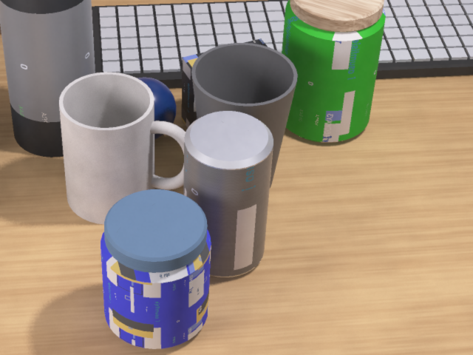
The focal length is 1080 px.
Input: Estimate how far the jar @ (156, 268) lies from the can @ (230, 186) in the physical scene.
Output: About 89 mm.
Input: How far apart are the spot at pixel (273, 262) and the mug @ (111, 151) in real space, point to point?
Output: About 158 mm.
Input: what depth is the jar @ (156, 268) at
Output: About 739 mm.
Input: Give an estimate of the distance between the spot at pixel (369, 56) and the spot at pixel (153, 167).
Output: About 209 mm.
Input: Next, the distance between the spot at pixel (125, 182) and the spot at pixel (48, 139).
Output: About 110 mm.
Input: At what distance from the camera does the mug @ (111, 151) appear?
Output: About 841 mm.
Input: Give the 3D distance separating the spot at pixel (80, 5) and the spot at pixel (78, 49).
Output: About 41 mm.
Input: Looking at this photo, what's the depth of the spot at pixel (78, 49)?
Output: About 892 mm.
